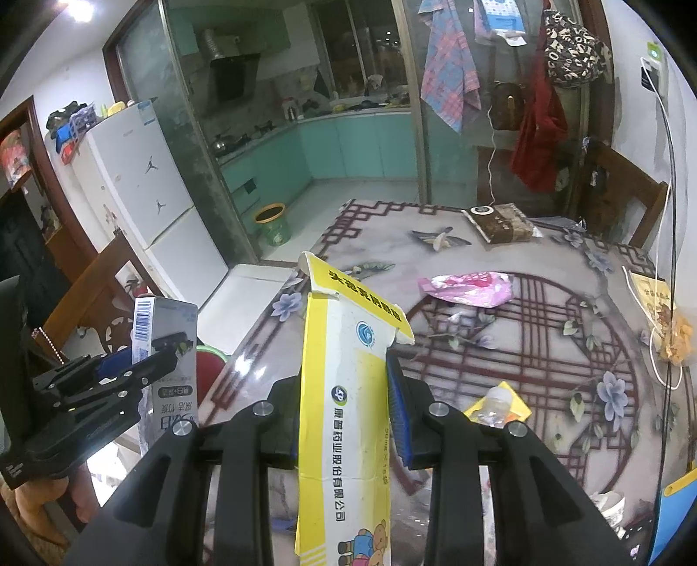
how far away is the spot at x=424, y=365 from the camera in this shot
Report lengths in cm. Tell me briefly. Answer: The estimated depth of the spot at x=424, y=365 from the camera is 34.6 centimetres.
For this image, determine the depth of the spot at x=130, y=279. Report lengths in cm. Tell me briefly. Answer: The spot at x=130, y=279 lies at roughly 153.3 centimetres from the camera.
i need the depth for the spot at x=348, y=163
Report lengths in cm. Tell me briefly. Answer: The spot at x=348, y=163 is at a depth of 253.7 centimetres.
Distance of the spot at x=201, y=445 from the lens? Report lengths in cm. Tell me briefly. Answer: In camera coordinates, the spot at x=201, y=445 has a depth of 6.1 centimetres.
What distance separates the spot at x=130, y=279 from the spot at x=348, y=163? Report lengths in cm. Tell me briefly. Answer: A string stretched from the spot at x=130, y=279 to the spot at x=348, y=163 would measure 230.1 centimetres.
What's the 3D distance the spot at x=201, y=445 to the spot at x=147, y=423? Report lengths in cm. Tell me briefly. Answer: The distance separating the spot at x=201, y=445 and the spot at x=147, y=423 is roughly 15.1 centimetres.
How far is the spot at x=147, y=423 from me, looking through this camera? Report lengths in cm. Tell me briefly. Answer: The spot at x=147, y=423 appears at a camera distance of 14.5 centimetres.
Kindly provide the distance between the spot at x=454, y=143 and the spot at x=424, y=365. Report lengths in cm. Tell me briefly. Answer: The estimated distance from the spot at x=424, y=365 to the spot at x=454, y=143 is 95.9 centimetres.
